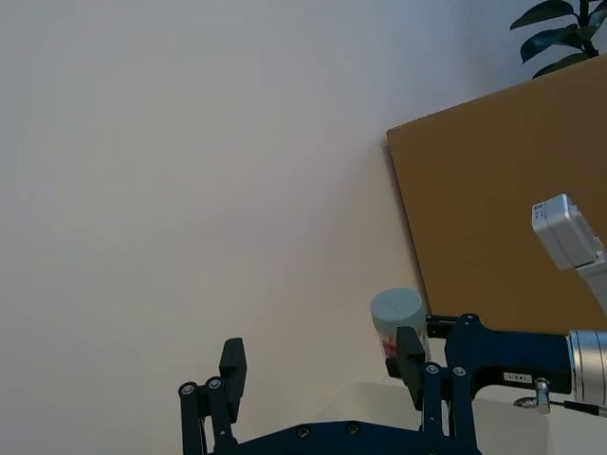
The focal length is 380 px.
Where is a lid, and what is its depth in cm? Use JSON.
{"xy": [399, 307], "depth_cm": 35.5}
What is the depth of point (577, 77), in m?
0.622
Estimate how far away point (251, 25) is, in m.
0.597
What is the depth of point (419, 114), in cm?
104.4
